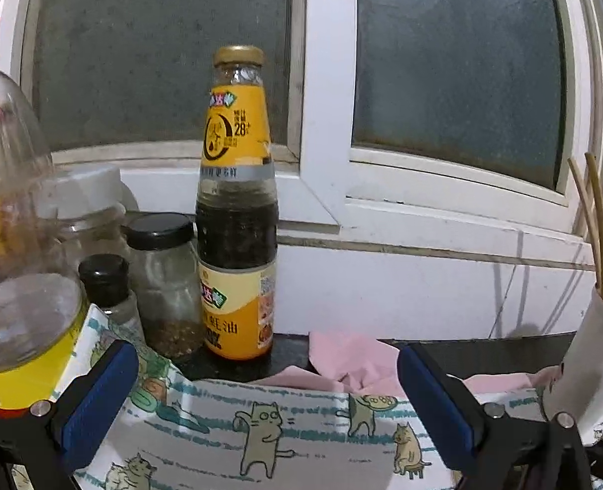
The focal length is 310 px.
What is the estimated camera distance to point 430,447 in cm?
17.6

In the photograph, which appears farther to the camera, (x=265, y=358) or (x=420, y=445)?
(x=265, y=358)

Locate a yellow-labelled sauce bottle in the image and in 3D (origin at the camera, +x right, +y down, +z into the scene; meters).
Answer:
(238, 221), at (-0.041, -0.016, 0.196)

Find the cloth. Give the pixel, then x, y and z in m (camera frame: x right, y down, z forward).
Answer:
[267, 444], at (-0.018, 0.130, 0.166)

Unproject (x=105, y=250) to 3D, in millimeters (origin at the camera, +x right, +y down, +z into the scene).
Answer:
(-153, 4, 203)

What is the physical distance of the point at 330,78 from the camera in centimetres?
22.2

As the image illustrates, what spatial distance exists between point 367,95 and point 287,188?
0.492 ft

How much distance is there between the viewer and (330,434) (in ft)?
0.585

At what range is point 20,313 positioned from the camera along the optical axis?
0.334 feet

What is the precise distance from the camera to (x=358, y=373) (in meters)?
0.223

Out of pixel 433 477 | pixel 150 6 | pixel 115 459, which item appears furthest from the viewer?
pixel 150 6

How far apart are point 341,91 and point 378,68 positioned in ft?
0.339

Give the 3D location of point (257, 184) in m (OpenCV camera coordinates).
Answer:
(-0.028, -0.039, 0.194)

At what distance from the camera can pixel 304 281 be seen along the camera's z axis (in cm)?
27.9

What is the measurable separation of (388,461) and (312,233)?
0.201 m

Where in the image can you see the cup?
(601, 370)

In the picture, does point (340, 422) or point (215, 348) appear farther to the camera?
point (215, 348)

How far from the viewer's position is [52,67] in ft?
0.733

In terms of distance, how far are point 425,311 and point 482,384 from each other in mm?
98

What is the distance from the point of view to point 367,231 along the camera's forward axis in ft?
0.907
